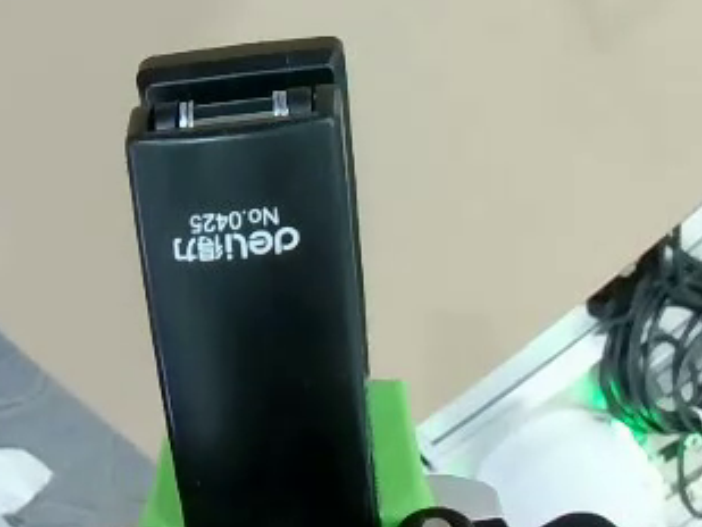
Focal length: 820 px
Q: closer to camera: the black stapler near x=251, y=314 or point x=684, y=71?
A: the black stapler near x=251, y=314
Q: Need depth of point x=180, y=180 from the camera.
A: ~9.5 centimetres
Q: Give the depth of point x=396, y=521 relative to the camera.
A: ~11.5 centimetres
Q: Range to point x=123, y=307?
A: ~40.0 centimetres
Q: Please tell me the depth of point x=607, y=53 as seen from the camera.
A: ~39.5 centimetres
